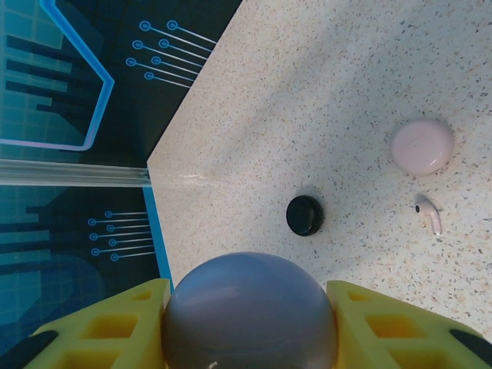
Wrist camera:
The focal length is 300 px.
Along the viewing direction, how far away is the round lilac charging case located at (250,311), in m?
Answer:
0.076 m
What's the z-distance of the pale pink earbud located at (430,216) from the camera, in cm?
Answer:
26.1 cm
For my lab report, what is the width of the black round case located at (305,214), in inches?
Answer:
1.8 in
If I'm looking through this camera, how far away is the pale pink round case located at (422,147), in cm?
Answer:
25.4 cm
